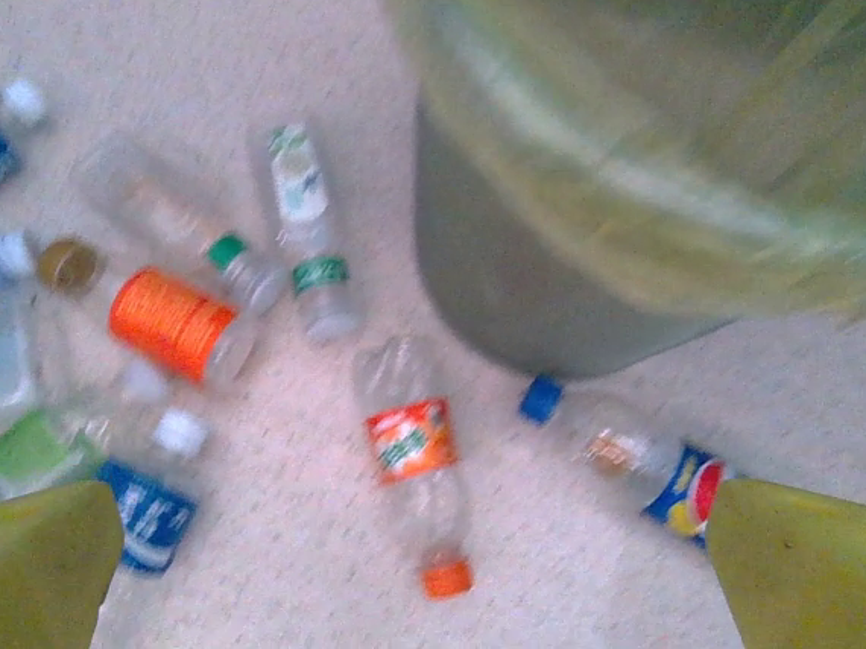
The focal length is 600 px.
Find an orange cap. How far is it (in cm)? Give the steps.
Pixel: (447, 579)
Edge pixels: (423, 587), (471, 574)
Apparent size = √((471 - 423)² + (587 - 574)²) = 50 px
Actual size ≈ 3.0 cm
Depth = focal length × actual size / apparent size = 600 × 3.0 / 50 = 36.0 cm
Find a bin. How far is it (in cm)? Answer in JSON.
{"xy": [597, 224], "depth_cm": 18.2}
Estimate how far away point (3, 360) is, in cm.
36.4
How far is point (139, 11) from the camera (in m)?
0.535
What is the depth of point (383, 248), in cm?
46.3
